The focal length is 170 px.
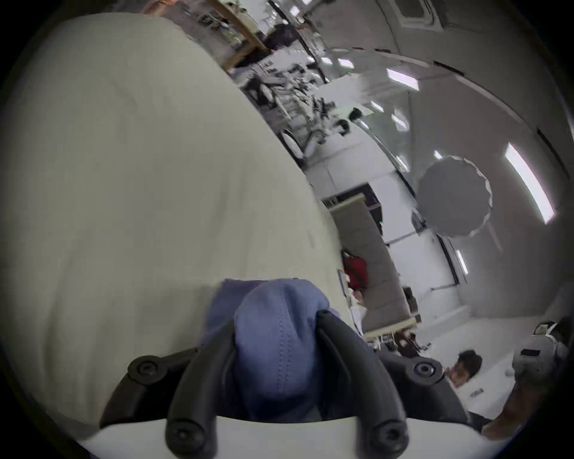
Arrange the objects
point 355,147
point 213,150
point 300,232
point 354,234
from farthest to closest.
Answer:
1. point 355,147
2. point 354,234
3. point 300,232
4. point 213,150

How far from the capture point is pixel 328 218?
3.868ft

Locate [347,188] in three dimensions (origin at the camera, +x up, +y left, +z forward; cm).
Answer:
(75.9, -111.1, 293.1)

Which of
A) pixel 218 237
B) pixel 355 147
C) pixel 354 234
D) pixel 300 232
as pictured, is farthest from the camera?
pixel 355 147

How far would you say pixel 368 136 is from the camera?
3086 mm

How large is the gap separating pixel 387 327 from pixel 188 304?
1.21m

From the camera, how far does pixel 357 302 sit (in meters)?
0.95

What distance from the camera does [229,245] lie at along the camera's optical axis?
0.27m

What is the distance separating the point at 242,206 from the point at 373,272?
1117 mm

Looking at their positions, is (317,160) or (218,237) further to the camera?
(317,160)

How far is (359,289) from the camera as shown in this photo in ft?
3.43

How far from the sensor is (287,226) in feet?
1.66

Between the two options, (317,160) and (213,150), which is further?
(317,160)

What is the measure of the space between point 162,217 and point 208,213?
8.1 centimetres

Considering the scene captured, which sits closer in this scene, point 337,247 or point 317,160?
point 337,247

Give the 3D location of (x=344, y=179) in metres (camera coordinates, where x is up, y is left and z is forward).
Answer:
(0.976, -1.092, 3.047)

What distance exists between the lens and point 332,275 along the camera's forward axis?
2.509 ft

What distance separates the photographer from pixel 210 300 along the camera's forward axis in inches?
7.73

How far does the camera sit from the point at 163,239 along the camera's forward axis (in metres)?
0.17

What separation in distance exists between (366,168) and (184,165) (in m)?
3.28

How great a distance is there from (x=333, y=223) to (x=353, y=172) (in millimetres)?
2152

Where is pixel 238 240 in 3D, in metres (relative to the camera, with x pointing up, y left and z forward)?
(-0.019, 0.087, 0.292)

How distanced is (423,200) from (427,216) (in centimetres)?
16.4
